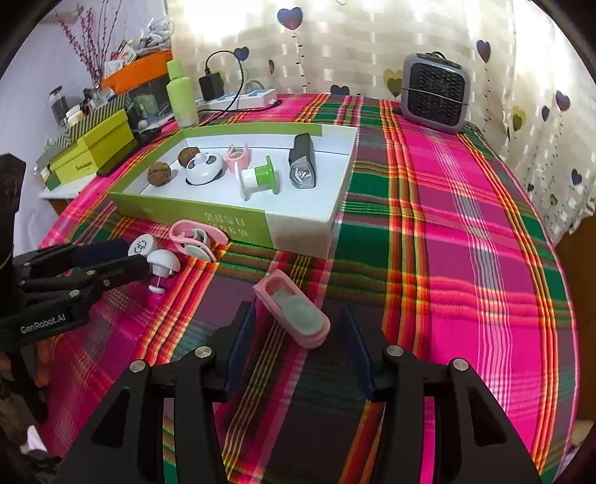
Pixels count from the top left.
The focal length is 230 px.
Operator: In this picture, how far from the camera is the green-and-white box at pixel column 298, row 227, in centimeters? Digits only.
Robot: 13.4
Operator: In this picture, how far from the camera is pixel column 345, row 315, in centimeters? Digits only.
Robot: 10.7
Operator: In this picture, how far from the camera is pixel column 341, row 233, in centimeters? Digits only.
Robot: 16.3
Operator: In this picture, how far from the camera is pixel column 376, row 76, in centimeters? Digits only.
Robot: 40.7
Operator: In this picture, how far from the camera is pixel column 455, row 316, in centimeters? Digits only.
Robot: 11.3
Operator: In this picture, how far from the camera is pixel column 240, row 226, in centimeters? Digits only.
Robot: 15.0
